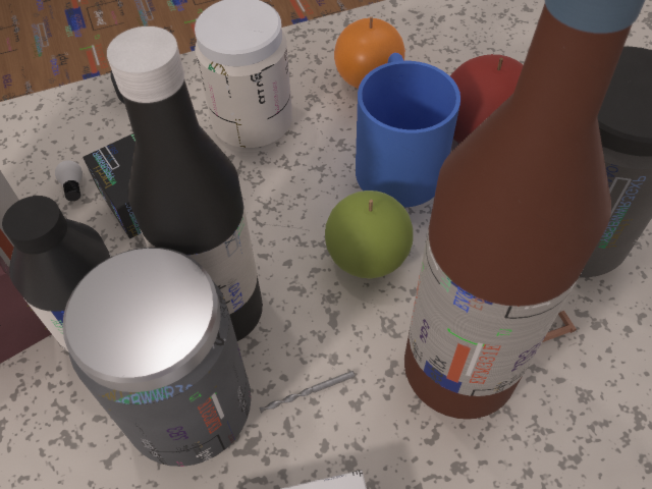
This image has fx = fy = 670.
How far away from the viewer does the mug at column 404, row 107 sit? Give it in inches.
~21.0 inches

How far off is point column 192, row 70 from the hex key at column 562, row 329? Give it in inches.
~15.5 inches

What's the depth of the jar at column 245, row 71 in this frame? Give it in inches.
~19.4 inches

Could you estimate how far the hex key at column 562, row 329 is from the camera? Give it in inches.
~18.2 inches

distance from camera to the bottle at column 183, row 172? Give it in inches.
~13.0 inches

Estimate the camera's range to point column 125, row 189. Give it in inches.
~19.4 inches

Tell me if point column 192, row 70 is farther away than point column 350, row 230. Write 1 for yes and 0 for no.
1

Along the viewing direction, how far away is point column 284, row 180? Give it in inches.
~21.5 inches

